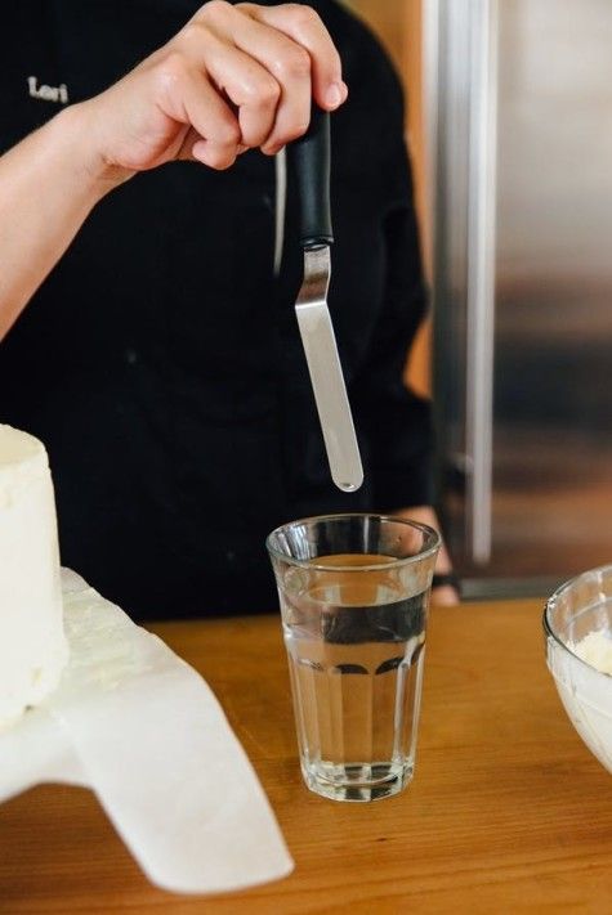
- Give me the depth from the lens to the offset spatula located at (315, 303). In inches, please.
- 34.6 inches.
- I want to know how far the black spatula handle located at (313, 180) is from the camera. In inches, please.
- 35.3 inches.
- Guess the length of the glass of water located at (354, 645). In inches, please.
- 5.7 inches.
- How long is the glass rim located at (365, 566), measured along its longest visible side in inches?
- 3.5 inches.
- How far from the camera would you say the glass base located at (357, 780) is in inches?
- 34.4 inches.
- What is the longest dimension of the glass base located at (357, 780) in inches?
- 2.1 inches.
